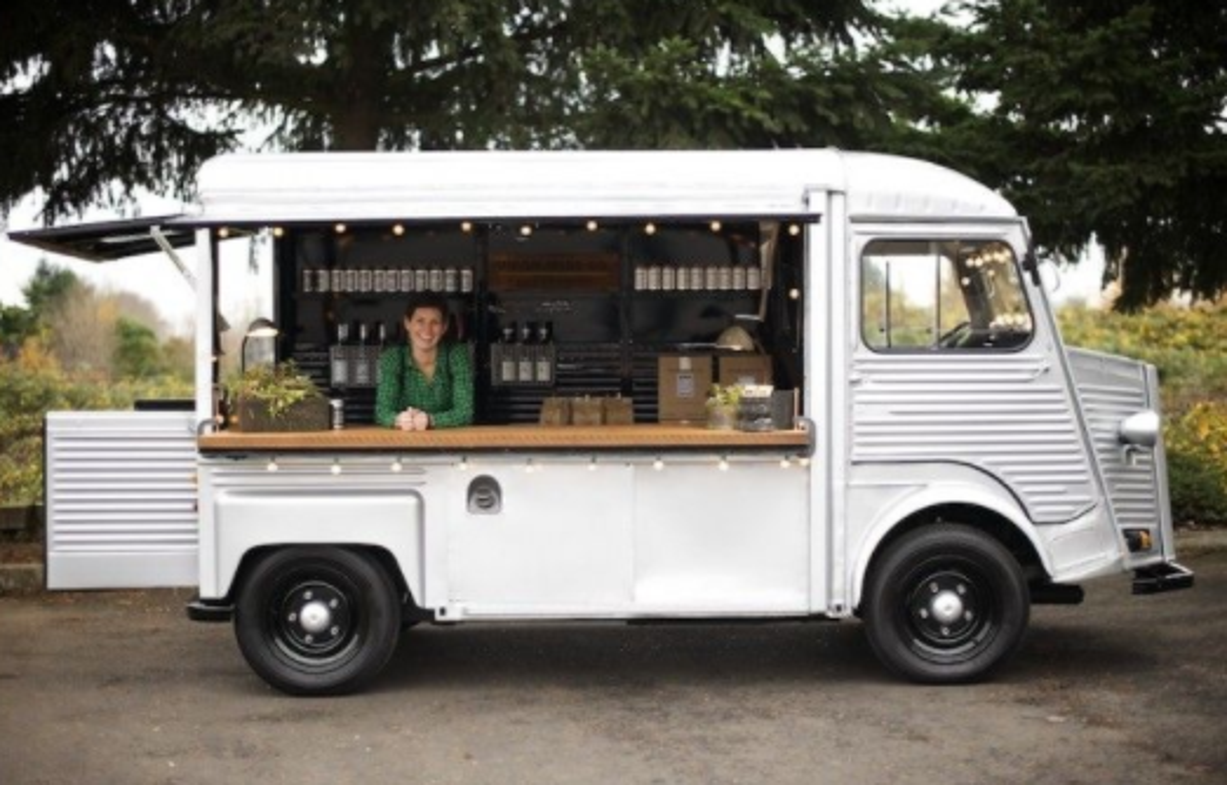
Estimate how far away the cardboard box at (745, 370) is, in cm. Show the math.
Edge pixels: (717, 368), (771, 368)
True size ≈ 32.5 cm
Apparent size = 771 − 717 = 54 px
Focal length ≈ 1790 px
Distance from the camera = focal length × true size / apparent size = 1790 × 32.5 / 54 = 1077.3 cm
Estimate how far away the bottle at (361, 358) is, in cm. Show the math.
Edge pixels: (363, 321), (362, 387)
True size ≈ 41.5 cm
Apparent size = √((363 − 362)² + (387 − 321)²) = 66 px
Distance from the camera = focal length × true size / apparent size = 1790 × 41.5 / 66 = 1125.5 cm
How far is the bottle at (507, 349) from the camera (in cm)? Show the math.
Edge pixels: (508, 323), (508, 384)
True size ≈ 37.9 cm
Apparent size = 384 − 323 = 61 px
Distance from the camera = focal length × true size / apparent size = 1790 × 37.9 / 61 = 1112.1 cm
